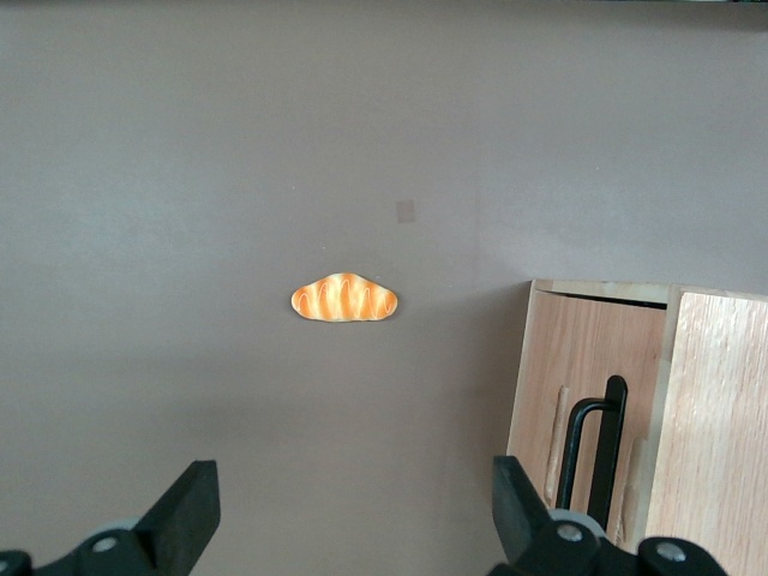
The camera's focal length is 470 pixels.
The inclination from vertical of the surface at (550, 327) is 1 degree.
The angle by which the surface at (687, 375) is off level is 1 degree.
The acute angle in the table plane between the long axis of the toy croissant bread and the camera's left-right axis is 0 degrees.
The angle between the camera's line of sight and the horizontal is 88 degrees.
